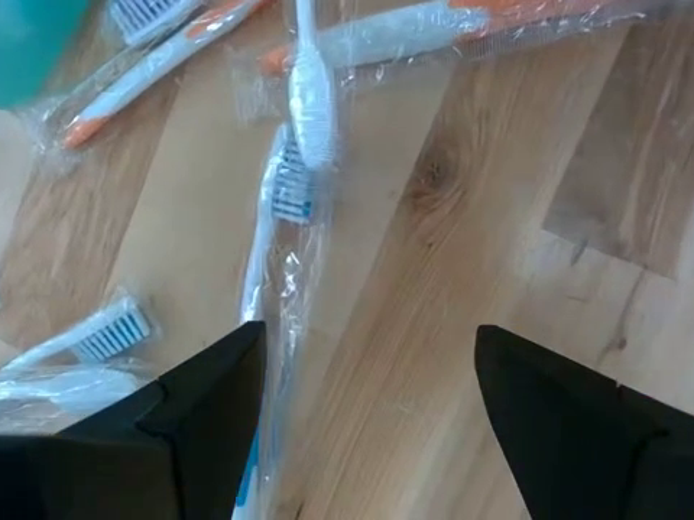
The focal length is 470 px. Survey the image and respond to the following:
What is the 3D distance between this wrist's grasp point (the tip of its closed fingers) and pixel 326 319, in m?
0.05

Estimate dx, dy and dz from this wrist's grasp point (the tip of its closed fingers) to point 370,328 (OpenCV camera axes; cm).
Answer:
(0.2, 0.4, 4.6)

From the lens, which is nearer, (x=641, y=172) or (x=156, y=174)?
(x=641, y=172)

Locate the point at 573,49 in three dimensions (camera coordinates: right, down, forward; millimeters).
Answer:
(69, -64, 145)

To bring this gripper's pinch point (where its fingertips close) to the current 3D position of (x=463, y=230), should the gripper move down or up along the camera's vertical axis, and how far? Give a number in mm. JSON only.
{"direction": "up", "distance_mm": 28}

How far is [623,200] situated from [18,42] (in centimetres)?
19.9

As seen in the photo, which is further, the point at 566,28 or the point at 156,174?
the point at 156,174

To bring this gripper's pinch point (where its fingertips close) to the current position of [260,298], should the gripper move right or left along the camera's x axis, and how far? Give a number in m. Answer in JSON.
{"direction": "left", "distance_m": 0.035}

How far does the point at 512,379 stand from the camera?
3.54 inches

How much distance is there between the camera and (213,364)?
0.08m

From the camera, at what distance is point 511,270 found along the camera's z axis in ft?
0.49

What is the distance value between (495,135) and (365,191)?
4.4 cm

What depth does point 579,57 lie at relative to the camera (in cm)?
14.5

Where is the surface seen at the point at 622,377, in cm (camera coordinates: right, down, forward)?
(8.3, 3.6, 14.5)

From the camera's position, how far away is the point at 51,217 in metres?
0.17

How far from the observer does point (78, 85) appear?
0.17m

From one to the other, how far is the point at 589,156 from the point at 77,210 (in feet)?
0.58

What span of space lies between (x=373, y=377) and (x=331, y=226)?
0.05 metres

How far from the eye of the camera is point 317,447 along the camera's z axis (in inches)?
6.25

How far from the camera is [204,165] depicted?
0.16m

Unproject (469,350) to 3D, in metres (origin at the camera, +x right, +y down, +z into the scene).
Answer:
(0.039, 0.029, 0.151)

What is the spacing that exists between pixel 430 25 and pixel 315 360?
0.11 meters

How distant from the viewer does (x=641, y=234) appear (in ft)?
0.47

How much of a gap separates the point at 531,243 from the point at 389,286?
0.05m
